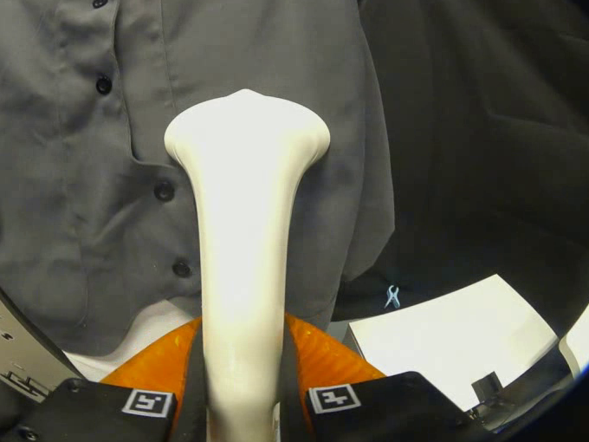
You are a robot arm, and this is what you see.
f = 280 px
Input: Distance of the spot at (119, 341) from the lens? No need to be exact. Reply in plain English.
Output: I'd say 24 centimeters.
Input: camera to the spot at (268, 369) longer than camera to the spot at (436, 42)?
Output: no
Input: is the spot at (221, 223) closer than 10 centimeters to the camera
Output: no
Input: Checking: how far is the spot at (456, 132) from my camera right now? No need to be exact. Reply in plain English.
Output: Roughly 83 centimeters from the viewpoint.
